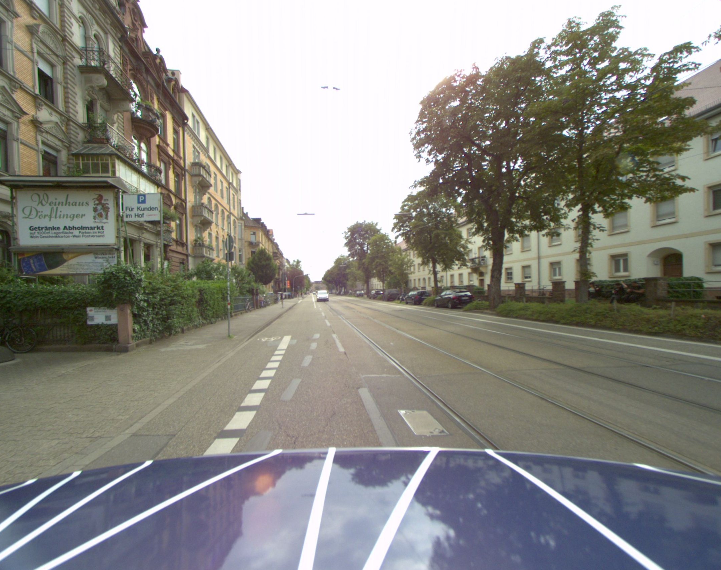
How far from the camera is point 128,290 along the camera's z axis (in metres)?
7.22

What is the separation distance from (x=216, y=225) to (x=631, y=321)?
35352 mm

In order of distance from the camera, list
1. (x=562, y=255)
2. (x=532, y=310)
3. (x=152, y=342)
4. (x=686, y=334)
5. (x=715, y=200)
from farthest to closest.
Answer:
(x=562, y=255)
(x=715, y=200)
(x=532, y=310)
(x=686, y=334)
(x=152, y=342)

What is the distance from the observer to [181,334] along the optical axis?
10.7 metres

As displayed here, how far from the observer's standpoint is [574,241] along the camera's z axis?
26538 mm

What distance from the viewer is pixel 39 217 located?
7.31 m

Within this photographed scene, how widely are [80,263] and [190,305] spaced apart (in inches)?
163

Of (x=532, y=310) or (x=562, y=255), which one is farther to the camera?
(x=562, y=255)

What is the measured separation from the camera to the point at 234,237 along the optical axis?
135ft

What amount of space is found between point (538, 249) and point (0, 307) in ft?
114

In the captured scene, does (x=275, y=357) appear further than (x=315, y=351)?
No

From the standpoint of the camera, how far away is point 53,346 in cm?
710

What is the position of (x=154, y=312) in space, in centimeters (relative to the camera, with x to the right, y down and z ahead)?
(-653, 86, 899)

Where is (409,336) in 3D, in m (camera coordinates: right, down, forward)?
(1.66, 1.82, 10.86)

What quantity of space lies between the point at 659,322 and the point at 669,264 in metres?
14.4

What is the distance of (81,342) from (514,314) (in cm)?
1746

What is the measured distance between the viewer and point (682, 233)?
63.4 ft

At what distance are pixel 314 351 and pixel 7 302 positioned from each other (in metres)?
7.77

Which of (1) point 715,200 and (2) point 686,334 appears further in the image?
(1) point 715,200

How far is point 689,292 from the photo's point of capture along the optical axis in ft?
52.9

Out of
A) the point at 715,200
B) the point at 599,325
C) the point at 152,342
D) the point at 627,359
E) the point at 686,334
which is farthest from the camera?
the point at 715,200

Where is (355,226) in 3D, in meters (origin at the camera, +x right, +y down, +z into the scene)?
(-1.35, -11.16, 59.38)

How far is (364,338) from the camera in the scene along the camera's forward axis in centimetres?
1069
